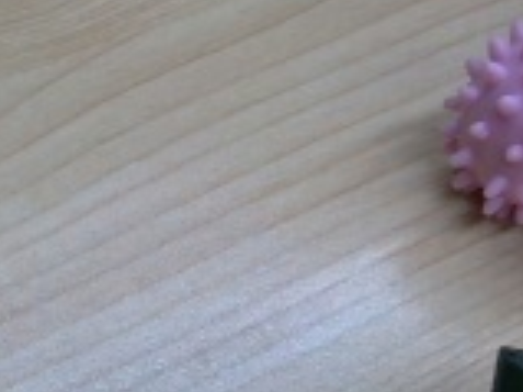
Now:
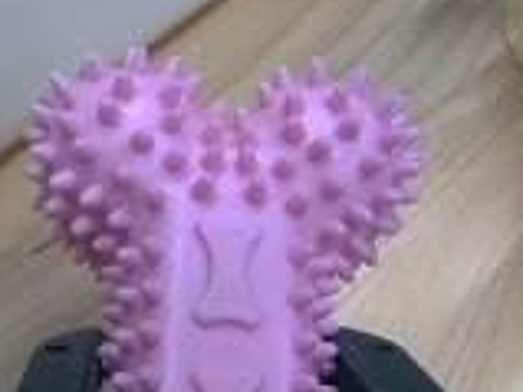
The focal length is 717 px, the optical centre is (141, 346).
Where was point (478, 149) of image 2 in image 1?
out of view
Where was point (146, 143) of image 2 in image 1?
moved
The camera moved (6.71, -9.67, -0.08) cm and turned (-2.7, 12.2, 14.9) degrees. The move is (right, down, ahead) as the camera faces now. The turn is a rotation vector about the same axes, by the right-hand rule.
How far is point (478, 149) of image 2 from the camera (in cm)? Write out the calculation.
Same point in image 1: out of view, so can't triangulate
Estimated depth ~ 20.4 cm
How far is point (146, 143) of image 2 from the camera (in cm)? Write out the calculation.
Same point in image 1: it moved, so can't triangulate
Estimated depth ~ 9.2 cm
